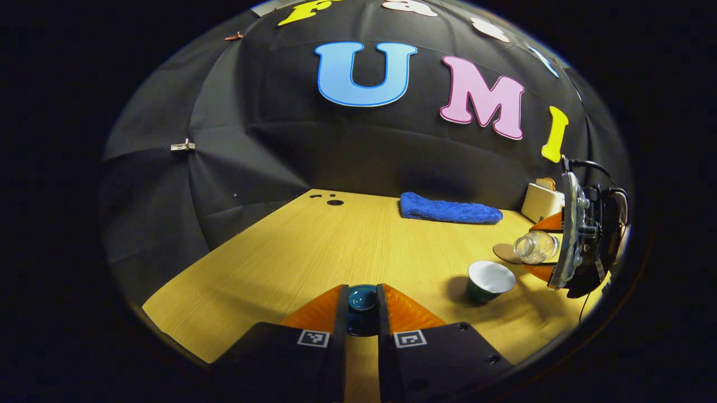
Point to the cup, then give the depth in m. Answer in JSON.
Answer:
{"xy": [490, 281], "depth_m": 0.195}

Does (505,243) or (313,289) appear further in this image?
(505,243)

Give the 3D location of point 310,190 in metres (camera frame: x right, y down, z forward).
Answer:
(-0.221, -0.075, 0.748)

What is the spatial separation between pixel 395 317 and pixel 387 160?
0.601 m

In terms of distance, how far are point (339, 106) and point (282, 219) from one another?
17.49 inches

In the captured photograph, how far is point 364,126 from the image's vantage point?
22.08 inches

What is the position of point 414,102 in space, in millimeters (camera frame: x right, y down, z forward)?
(171, -386, 488)

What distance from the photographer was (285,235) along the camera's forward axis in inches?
14.65

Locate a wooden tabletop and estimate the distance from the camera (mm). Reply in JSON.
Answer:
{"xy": [314, 252], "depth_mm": 326}

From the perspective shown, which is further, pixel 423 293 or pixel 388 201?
pixel 388 201

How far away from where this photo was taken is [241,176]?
598mm

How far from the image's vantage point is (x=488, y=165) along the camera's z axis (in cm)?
55.3

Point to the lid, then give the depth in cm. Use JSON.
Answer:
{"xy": [362, 297], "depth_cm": 12.2}

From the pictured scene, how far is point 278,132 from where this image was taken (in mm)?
585

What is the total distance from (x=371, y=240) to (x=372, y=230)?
54 millimetres

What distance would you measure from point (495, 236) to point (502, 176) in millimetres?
330

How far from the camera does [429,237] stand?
0.419 metres

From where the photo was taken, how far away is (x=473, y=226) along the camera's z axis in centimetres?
48.0

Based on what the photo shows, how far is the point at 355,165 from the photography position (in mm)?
656
